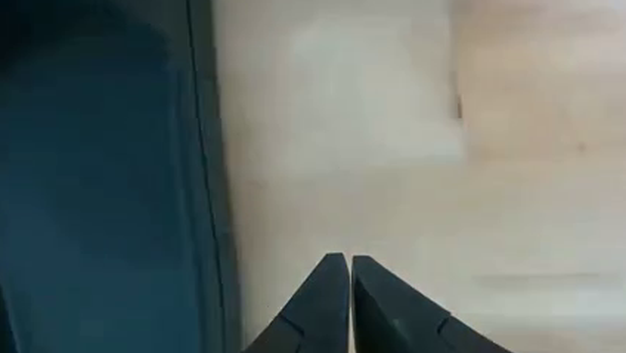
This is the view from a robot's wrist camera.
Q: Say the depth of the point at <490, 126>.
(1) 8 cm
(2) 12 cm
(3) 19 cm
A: (2)
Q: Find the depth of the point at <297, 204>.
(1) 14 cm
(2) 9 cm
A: (1)
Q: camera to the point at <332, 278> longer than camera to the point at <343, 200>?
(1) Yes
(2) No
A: (2)
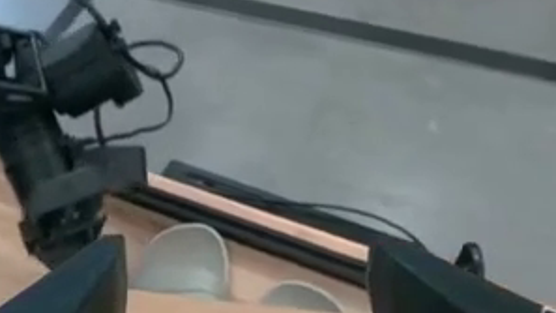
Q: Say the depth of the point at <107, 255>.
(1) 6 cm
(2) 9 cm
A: (2)
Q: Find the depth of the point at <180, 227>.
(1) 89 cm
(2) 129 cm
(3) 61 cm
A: (3)
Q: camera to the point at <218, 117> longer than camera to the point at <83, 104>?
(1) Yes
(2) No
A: (1)
